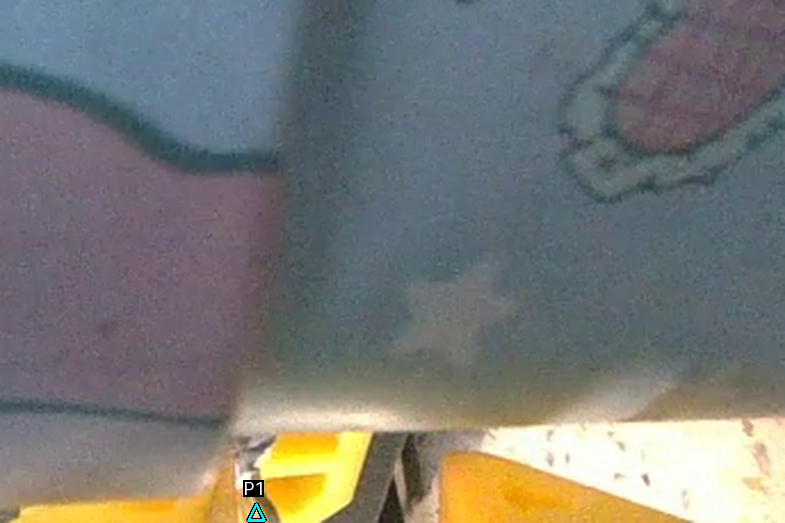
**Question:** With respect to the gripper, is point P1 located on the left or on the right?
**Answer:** Left.

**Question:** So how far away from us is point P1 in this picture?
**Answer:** ~133mm.

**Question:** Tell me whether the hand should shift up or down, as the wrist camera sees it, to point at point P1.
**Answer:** Down.

